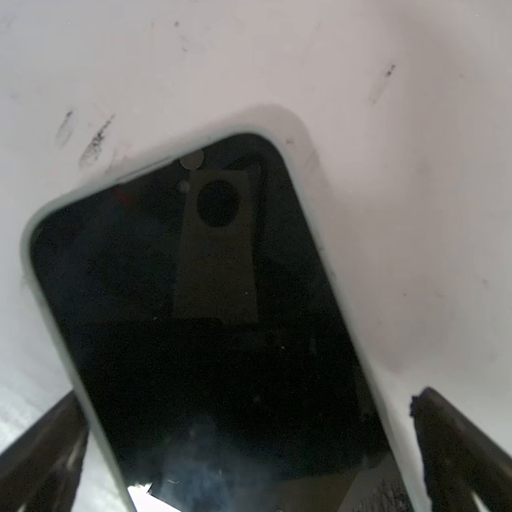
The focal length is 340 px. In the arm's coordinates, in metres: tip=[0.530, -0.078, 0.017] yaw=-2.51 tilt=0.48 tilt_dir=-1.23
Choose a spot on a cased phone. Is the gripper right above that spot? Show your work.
Cased phone: pixel (214, 310)
Going straight down, the gripper lands at: (250, 404)
Error right in the image ≈ -0.010 m
Error up in the image ≈ 0.026 m
Image right, in the arm's axes = (cos(yaw), sin(yaw)) = (cos(-2.51), sin(-2.51)) = (-0.807, -0.590)
Image up, in the arm's axes = (-sin(yaw), cos(yaw)) = (0.590, -0.807)
Move = error right · image right + error up · image up = -0.010 · (-0.807, -0.590) + 0.026 · (0.590, -0.807) = (0.023, -0.015) m
Target = tip + move = (0.530, -0.078) + (0.023, -0.015) = (0.553, -0.093) m
Length of the move = √(0.023² + (-0.015)²) = 0.027 m
Lined up (within 0.02 m)? 0.027 ≥ 0.02, so no
